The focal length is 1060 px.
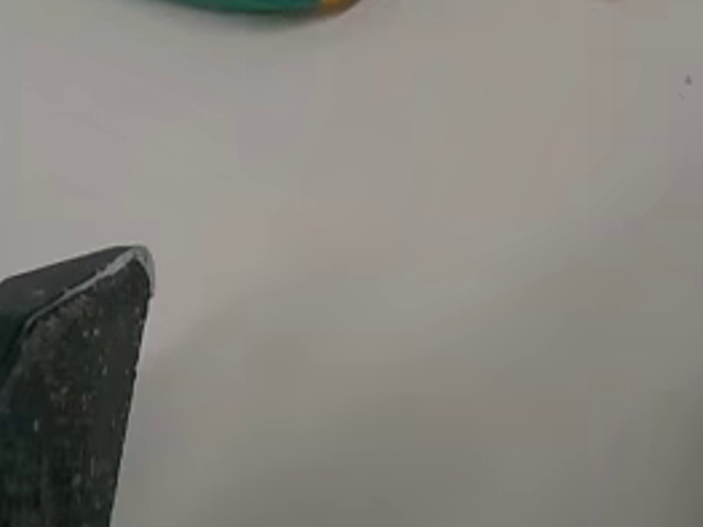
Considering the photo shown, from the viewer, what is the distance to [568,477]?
0.125 meters

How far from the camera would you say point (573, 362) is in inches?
5.19

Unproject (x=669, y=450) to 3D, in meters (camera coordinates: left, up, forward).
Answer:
(-0.037, -0.022, 0.125)

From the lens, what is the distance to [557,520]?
12.3 cm

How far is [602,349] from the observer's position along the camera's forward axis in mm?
132

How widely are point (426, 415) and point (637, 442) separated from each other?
25mm

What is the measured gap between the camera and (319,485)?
0.122 meters

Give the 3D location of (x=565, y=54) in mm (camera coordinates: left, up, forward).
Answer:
(-33, 32, 161)

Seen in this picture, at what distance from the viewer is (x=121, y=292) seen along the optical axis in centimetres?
9.7

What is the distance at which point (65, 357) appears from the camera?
0.270 feet

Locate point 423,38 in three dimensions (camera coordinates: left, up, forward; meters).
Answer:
(-0.011, 0.035, 0.164)

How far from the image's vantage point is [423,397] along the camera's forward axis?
0.426 feet

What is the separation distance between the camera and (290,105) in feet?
0.515
